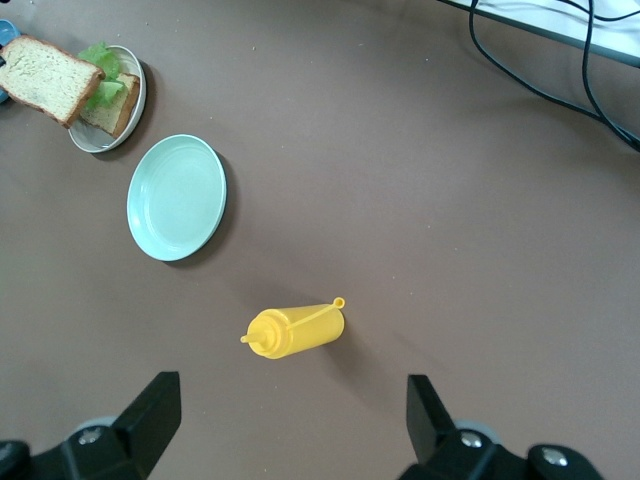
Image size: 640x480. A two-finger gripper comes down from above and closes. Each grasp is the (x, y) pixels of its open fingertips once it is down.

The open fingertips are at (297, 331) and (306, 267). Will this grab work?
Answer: No

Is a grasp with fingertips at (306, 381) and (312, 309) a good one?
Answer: No

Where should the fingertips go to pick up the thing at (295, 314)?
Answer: [[263, 372], [269, 303]]

